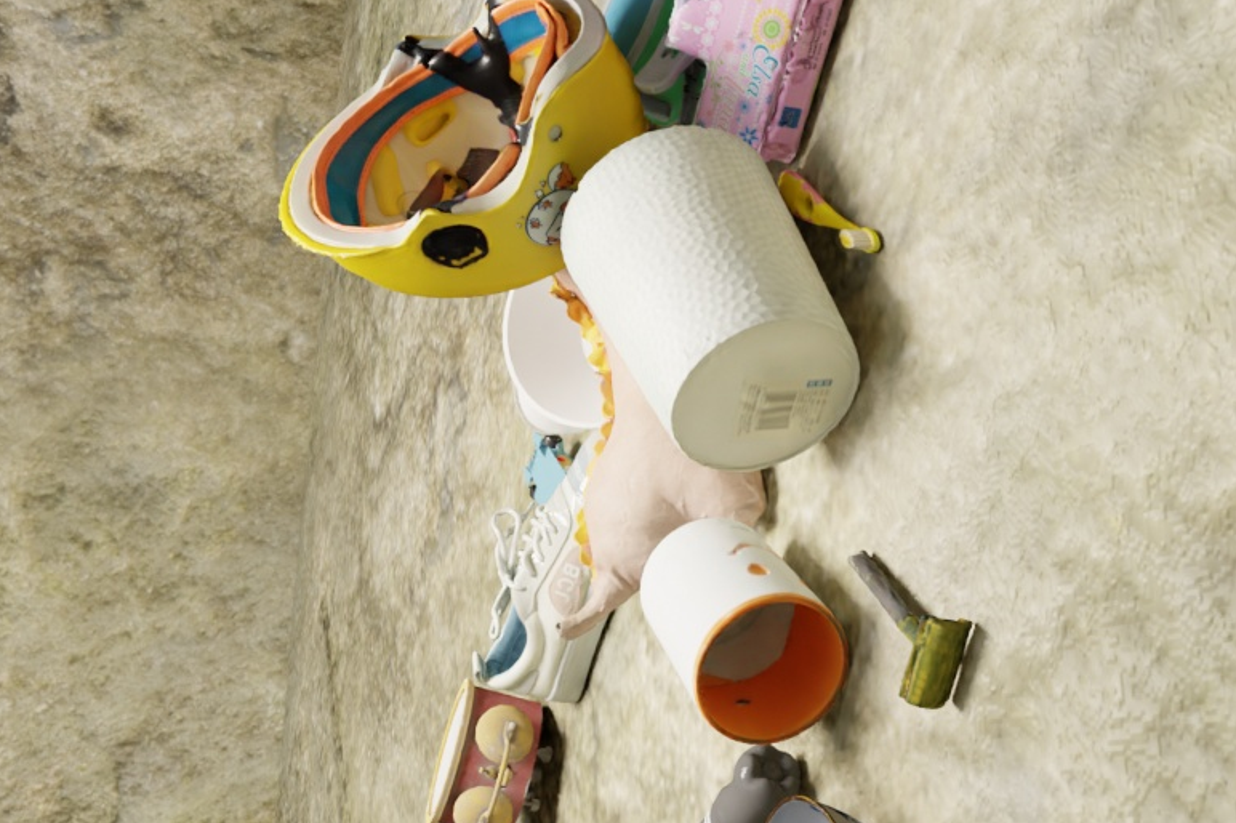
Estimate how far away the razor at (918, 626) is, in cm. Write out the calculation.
Edge pixels: (874, 554), (932, 709)
Actual span across the view ~ 7.7 cm
Span in pixels = sqrt((932 - 874)**2 + (709 - 554)**2) = 165 px
Focal length ~ 1470 px
Distance = focal length * actual span / span in pixels = 1470 * 7.7 / 165 = 68.6 cm
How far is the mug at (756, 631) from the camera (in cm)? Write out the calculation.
Edge pixels: (683, 525), (804, 731)
Actual span across the view ~ 12.6 cm
Span in pixels = sqrt((804 - 683)**2 + (731 - 525)**2) = 239 px
Distance = focal length * actual span / span in pixels = 1470 * 12.6 / 239 = 77.5 cm
